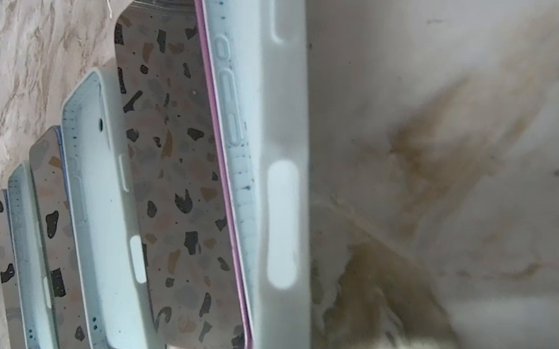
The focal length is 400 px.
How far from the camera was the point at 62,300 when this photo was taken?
0.270 metres

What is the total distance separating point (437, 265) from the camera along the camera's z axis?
102 mm

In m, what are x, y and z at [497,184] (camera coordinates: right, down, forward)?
(0.050, 0.002, 0.091)

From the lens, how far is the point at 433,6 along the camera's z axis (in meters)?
0.099

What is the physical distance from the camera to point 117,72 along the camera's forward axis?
0.192 metres

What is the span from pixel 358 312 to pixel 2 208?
14.49 inches

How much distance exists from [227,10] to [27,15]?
25.8 cm

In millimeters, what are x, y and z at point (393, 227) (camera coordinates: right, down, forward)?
(31, 14, 110)

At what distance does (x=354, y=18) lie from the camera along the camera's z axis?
11.4 cm

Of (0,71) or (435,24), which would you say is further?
(0,71)

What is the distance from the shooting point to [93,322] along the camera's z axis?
0.244 meters

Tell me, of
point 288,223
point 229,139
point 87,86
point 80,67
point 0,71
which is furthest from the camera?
point 0,71

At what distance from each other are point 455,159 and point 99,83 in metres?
0.189

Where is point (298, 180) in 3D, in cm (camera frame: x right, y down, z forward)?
(0.3, 0.1, 7.5)

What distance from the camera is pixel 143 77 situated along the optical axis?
0.586 ft

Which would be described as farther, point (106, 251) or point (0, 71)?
point (0, 71)

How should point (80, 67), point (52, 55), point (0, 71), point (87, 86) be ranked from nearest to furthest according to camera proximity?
1. point (87, 86)
2. point (80, 67)
3. point (52, 55)
4. point (0, 71)

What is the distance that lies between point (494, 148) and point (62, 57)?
10.87 inches

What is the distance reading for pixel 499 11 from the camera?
89 mm

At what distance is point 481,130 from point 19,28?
37.7 centimetres

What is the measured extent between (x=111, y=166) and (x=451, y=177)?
0.590 ft

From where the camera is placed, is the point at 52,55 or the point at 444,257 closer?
the point at 444,257

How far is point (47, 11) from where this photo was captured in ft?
0.943
